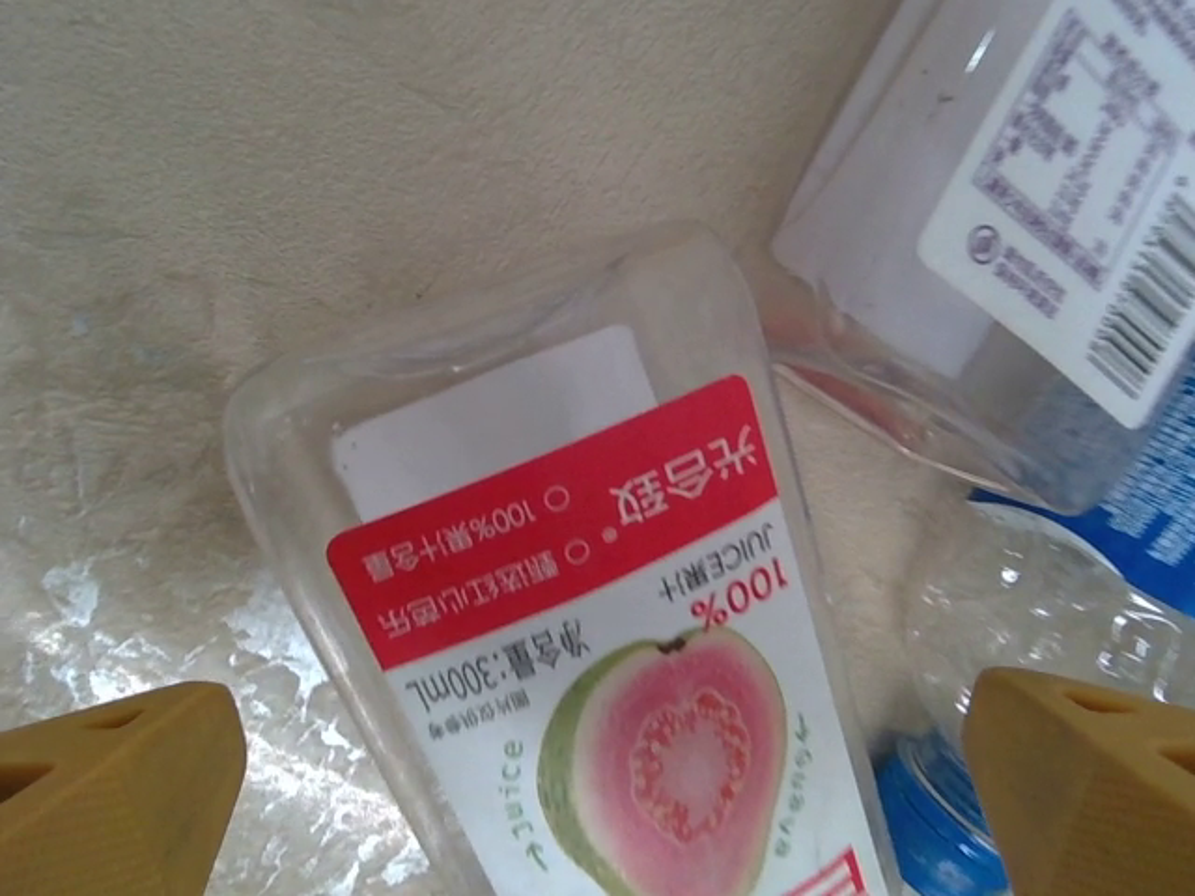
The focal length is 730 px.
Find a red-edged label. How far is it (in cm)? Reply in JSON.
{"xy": [512, 546], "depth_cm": 8.1}
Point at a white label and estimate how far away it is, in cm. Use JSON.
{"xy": [1065, 219], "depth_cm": 9.8}
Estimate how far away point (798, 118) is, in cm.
12.8
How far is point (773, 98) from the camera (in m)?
0.126
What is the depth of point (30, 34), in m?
0.096
